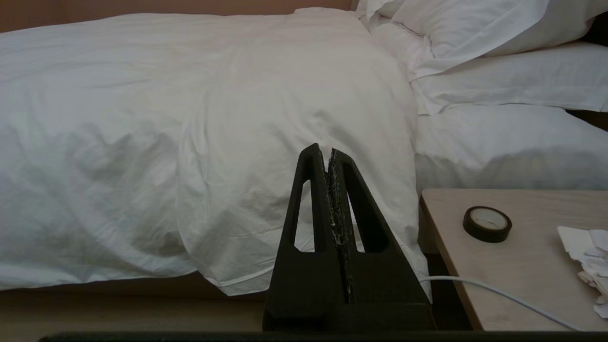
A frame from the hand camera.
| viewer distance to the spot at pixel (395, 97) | 49.3 centimeters |
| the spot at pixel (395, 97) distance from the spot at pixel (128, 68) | 60.4 centimeters |
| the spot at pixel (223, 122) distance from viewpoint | 48.7 centimeters |
